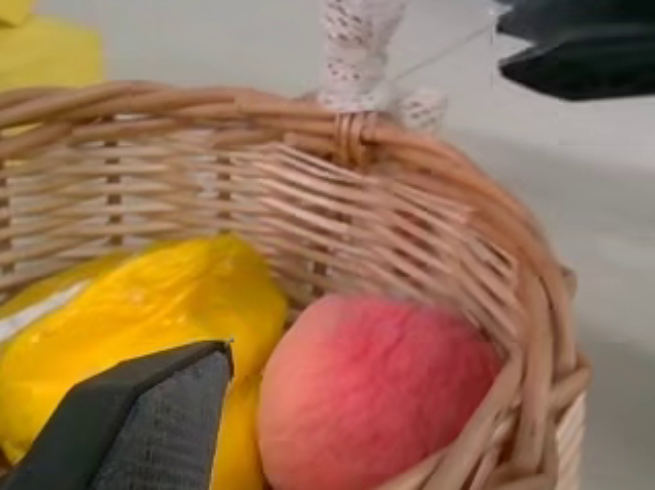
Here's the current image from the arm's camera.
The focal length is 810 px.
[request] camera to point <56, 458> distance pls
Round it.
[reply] 7 cm.
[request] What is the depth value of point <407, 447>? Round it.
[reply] 18 cm.
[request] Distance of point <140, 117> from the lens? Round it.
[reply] 26 cm.
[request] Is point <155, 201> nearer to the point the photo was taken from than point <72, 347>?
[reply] No.
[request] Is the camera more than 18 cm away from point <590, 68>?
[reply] Yes.
